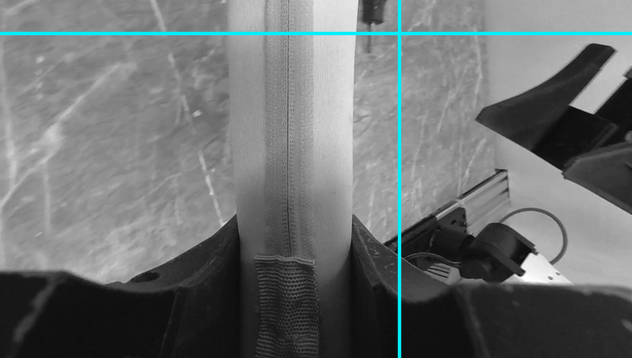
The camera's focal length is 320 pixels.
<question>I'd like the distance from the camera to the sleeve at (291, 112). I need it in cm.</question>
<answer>9.4</answer>
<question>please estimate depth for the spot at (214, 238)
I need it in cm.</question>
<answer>10.7</answer>
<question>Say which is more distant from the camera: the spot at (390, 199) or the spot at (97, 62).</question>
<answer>spot at (390, 199)</answer>
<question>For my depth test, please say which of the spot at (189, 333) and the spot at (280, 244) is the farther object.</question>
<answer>spot at (280, 244)</answer>
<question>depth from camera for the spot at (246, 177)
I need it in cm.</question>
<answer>9.9</answer>
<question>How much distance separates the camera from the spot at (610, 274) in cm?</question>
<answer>63.5</answer>
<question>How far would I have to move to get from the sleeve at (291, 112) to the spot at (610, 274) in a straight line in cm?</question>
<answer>82.9</answer>
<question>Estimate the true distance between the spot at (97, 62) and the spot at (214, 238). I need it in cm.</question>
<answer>26.4</answer>
